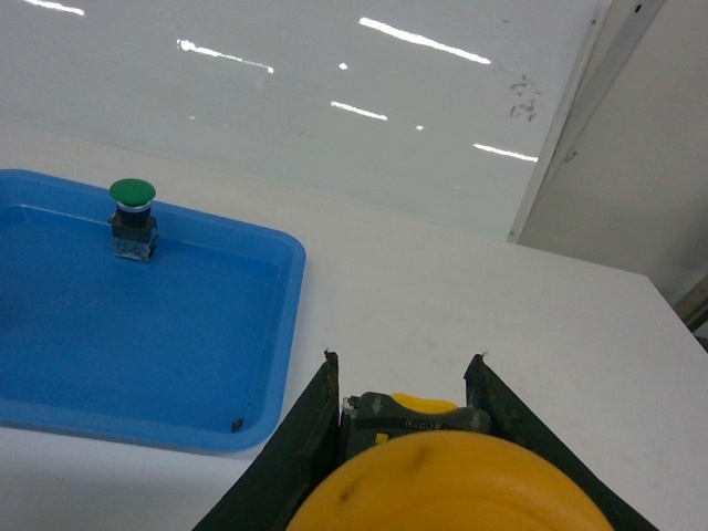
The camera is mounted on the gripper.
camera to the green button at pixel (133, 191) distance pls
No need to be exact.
16 inches
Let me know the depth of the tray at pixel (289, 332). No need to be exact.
16 inches
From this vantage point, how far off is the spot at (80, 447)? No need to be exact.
12 inches
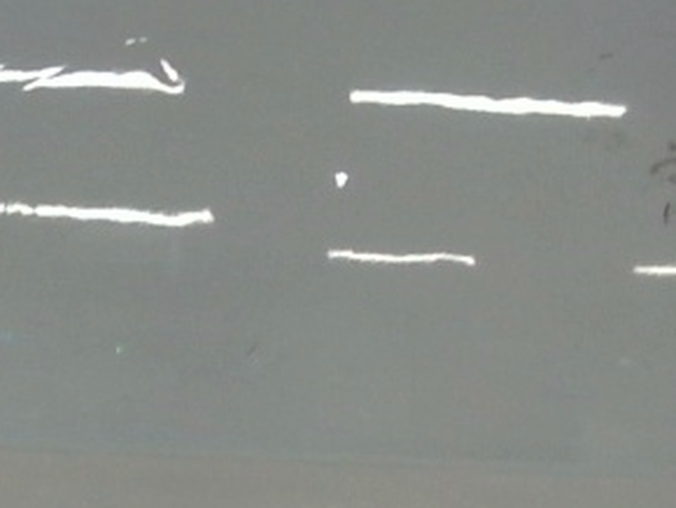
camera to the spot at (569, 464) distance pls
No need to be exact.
26 inches
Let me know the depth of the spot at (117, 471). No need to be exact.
24 inches
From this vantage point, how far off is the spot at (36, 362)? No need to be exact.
25 inches
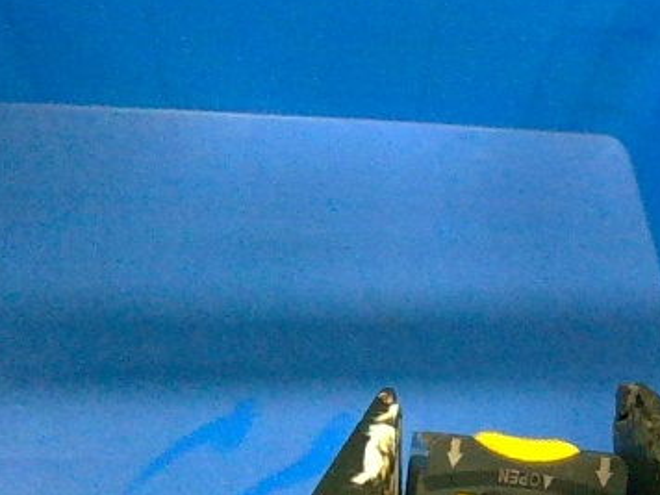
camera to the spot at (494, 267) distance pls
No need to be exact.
15 inches
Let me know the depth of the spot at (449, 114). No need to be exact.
16 inches
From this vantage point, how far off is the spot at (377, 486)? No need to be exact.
3 inches
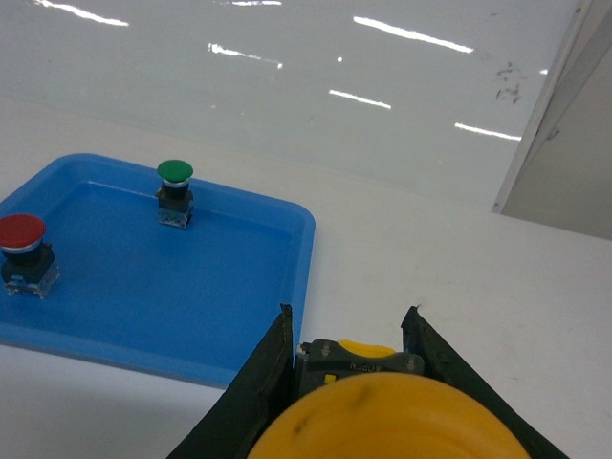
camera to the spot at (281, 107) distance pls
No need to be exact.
24 inches
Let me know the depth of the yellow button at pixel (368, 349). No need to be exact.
4 inches
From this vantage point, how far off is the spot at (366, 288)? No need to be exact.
18 inches
